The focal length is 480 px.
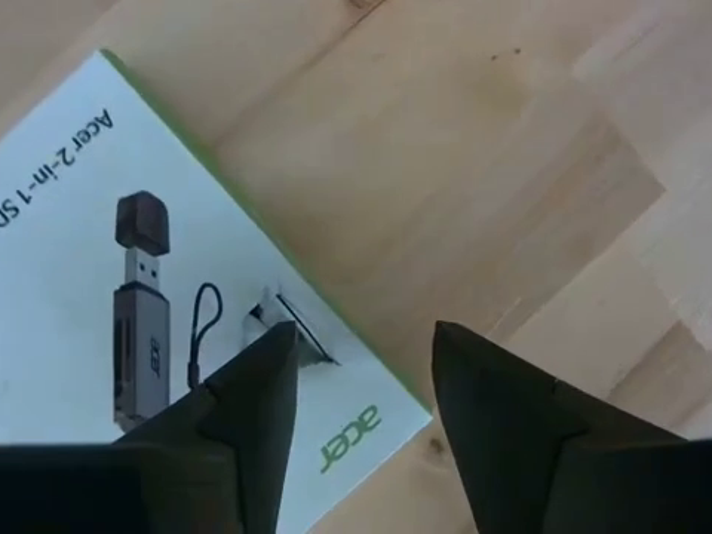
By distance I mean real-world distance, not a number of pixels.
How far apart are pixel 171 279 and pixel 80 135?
1.47 inches

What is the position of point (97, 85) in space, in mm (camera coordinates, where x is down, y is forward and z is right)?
(-40, 102, -57)

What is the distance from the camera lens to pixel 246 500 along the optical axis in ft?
0.20

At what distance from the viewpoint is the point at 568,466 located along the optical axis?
6.2 centimetres

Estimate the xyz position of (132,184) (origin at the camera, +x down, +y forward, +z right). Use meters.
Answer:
(-0.018, 0.104, -0.050)

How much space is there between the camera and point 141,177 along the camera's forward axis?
0.10m

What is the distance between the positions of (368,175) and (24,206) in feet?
0.27

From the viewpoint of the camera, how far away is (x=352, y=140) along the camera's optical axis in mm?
125

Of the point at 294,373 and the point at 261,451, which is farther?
the point at 294,373

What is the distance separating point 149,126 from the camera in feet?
0.34

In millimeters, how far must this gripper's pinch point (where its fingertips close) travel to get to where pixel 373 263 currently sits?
26

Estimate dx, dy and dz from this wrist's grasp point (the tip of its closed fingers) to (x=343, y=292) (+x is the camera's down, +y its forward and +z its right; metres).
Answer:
(-0.011, 0.018, -0.007)

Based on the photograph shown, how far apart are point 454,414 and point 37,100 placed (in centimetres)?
12.5

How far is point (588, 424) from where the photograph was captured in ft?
0.21

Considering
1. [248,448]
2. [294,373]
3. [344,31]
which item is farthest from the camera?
[344,31]

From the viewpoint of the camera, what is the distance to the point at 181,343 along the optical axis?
10.8 cm

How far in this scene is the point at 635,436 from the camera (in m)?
0.06

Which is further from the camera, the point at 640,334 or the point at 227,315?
the point at 640,334

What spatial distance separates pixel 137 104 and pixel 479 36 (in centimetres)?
8.7

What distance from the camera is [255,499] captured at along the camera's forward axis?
0.07 m

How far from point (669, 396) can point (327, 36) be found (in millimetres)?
135

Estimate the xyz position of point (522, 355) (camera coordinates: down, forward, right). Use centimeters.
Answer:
(2.4, 13.4, 4.5)

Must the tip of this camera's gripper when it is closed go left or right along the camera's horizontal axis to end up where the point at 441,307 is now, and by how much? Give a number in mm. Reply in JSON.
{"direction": "right", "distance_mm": 18}

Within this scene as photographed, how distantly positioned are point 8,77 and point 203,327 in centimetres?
8.2

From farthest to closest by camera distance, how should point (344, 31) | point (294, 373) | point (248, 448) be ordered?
point (344, 31) → point (294, 373) → point (248, 448)

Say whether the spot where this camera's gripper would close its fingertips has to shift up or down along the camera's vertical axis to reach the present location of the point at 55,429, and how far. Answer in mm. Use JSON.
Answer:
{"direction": "down", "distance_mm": 20}
